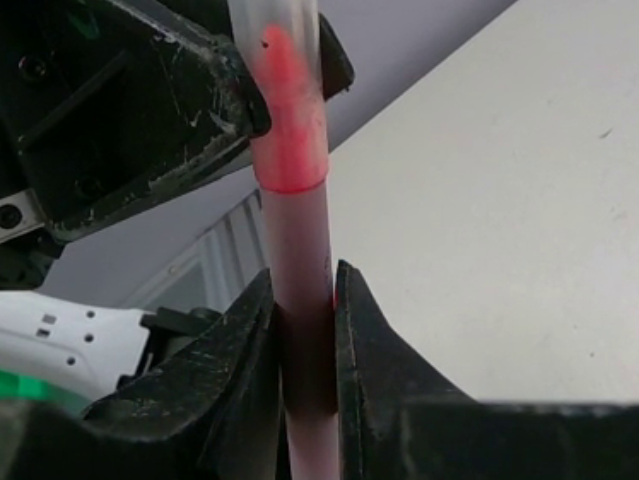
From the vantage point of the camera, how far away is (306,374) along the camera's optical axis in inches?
5.13

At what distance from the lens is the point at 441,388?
84 millimetres

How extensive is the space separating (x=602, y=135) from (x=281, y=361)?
455 millimetres

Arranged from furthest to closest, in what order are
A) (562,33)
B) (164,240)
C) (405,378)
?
1. (164,240)
2. (562,33)
3. (405,378)

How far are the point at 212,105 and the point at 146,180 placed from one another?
3.3 cm

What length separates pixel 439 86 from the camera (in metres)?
0.67

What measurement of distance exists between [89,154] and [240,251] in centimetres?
57.4

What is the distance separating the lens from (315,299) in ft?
0.40

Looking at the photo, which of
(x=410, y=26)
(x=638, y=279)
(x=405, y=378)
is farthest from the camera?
(x=410, y=26)

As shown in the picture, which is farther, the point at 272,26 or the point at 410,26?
the point at 410,26

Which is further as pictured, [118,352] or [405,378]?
[118,352]

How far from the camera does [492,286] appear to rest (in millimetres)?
505

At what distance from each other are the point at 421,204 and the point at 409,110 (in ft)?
0.42

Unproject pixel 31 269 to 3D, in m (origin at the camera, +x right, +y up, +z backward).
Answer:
(-0.119, -0.012, -0.280)

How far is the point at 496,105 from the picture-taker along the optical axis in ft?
1.98

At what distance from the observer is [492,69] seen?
63.0 cm

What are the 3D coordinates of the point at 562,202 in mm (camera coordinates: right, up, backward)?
(185, 29, -504)

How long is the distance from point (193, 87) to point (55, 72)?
6.8 centimetres

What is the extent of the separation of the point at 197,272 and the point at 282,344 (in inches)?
25.40

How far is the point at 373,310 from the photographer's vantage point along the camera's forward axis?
4.57 inches

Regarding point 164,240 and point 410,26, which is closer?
point 410,26

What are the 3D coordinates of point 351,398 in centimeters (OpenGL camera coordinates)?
(0.4, -1.9, -8.1)

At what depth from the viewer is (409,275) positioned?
1.850 ft
